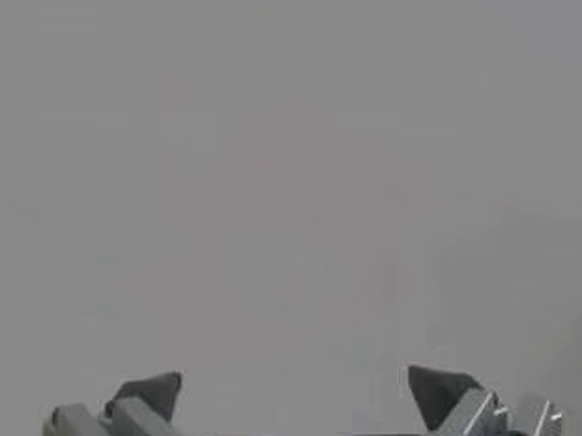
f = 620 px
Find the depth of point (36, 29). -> roughly 23.2 inches
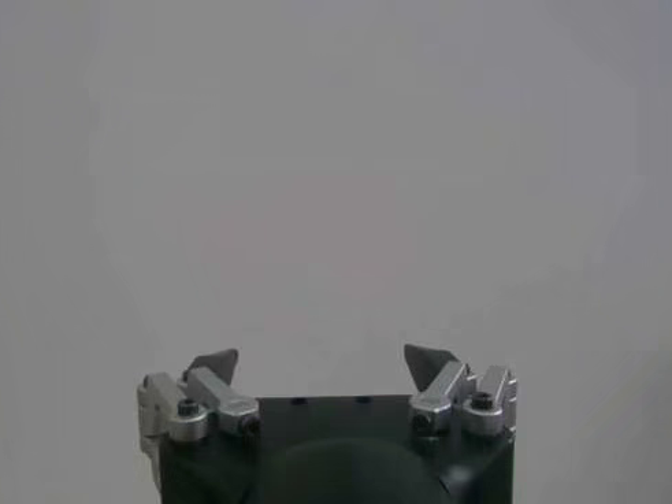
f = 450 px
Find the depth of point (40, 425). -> roughly 18.4 inches
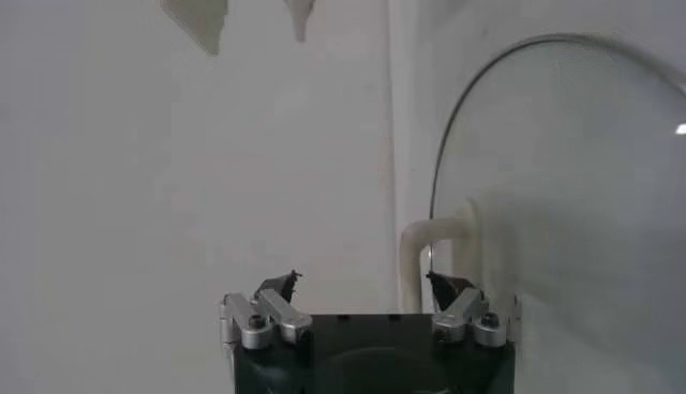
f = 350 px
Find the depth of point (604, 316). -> roughly 5.9 inches
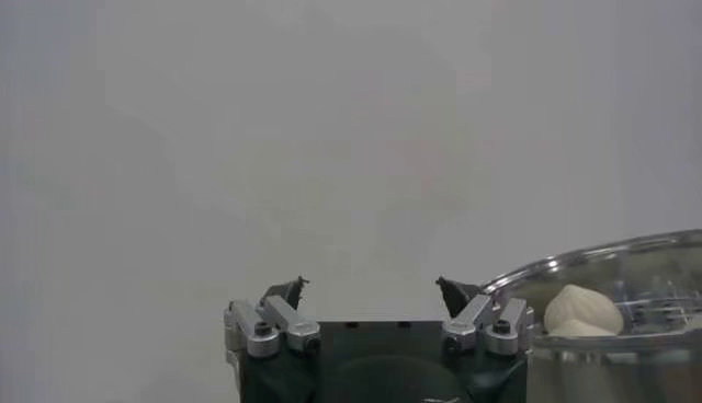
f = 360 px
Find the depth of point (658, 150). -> roughly 24.8 inches
